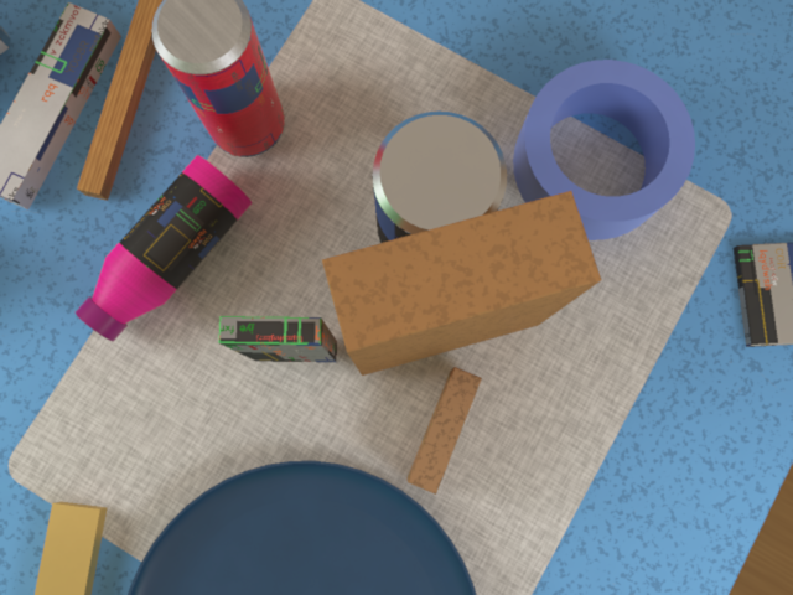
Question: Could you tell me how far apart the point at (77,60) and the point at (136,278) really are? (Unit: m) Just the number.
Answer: 0.168

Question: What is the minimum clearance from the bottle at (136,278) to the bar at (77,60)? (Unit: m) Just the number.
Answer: 0.078

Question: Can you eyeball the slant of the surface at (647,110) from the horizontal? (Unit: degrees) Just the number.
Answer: 90

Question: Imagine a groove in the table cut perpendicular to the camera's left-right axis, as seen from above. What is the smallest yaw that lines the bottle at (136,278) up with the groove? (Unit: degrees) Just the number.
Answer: 38

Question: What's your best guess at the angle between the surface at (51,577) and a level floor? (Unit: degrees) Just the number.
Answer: 0

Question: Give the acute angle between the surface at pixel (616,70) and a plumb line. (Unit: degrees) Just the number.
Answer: 90

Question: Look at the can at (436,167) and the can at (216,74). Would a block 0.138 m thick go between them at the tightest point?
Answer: No.

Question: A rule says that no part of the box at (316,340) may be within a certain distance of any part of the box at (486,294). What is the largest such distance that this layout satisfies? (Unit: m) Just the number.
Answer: 0.010

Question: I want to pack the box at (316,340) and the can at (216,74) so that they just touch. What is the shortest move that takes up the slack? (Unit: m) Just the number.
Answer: 0.127

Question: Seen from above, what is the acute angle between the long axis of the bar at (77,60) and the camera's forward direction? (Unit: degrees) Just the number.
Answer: 23

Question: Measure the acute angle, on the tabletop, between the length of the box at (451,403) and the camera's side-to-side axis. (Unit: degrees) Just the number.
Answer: 67

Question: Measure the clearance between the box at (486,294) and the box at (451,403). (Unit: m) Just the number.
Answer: 0.013

